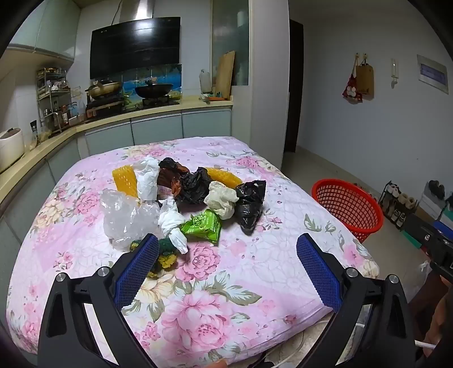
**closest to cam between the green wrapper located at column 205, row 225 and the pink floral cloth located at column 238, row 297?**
The pink floral cloth is in front.

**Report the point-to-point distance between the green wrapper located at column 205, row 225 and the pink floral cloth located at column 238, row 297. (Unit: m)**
About 0.105 m, straight-line.

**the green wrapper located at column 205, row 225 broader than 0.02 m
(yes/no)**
yes

